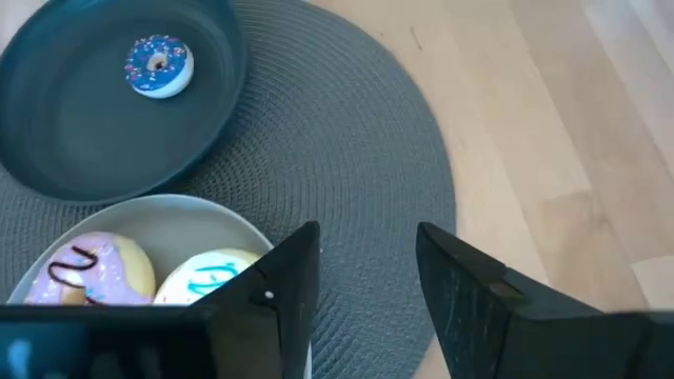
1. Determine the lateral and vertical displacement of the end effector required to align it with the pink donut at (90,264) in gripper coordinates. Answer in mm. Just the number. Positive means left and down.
+155, +55
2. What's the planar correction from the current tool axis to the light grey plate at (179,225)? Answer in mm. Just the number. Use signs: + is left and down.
+118, +49
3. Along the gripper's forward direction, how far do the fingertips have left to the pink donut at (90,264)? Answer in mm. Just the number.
74
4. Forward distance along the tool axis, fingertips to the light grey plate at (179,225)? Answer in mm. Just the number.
113
